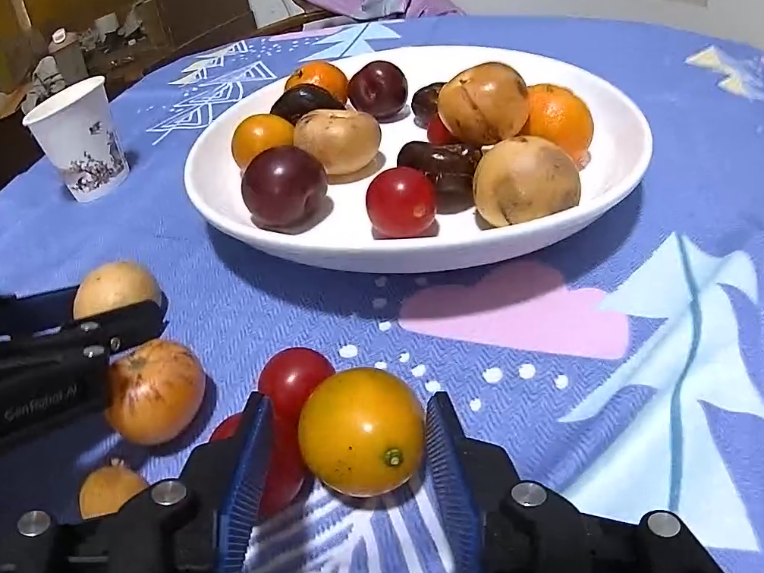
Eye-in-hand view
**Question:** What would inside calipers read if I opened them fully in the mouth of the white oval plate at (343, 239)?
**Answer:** approx. 246 millimeters

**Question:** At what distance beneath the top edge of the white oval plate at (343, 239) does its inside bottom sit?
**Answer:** approx. 32 millimeters

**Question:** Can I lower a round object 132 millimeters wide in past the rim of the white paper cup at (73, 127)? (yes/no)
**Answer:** no

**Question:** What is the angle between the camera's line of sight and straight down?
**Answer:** approx. 46 deg

